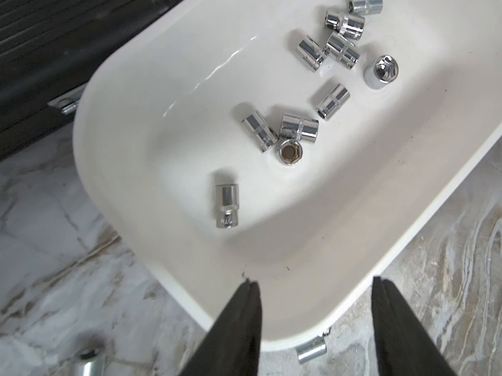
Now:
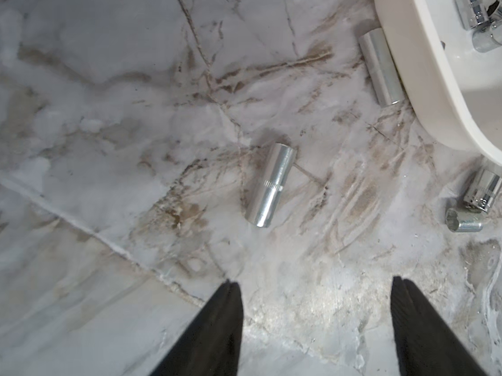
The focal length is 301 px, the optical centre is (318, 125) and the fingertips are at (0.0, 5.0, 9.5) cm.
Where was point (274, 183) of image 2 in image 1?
out of view
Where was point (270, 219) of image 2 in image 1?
out of view
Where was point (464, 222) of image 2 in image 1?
[304, 353]
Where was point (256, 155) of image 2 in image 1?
[66, 370]
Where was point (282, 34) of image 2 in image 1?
[63, 234]
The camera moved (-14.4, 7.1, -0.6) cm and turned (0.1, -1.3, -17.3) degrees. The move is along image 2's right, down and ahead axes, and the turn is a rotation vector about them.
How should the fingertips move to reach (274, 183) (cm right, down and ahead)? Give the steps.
Same point in image 1: out of view, so can't triangulate
Depth by eye ≈ 18.0 cm
Right of the camera ≈ -2.6 cm
Down from the camera ≈ 3.2 cm
Offset = (right, down, depth) − fingertips = (-2.6, 3.2, 18.0) − (0.0, 5.0, 9.5) = (-2.6, -1.8, 8.5) cm
Is that point where the fingertips would close? no
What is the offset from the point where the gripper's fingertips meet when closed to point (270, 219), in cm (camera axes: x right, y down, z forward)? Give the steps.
Same point in image 1: out of view, so can't triangulate
Depth by eye ≈ 18.2 cm
Right of the camera ≈ -2.9 cm
Down from the camera ≈ 5.3 cm
Offset = (right, down, depth) − fingertips = (-2.9, 5.3, 18.2) − (0.0, 5.0, 9.5) = (-2.9, 0.3, 8.7) cm
Is that point where the fingertips would close? no
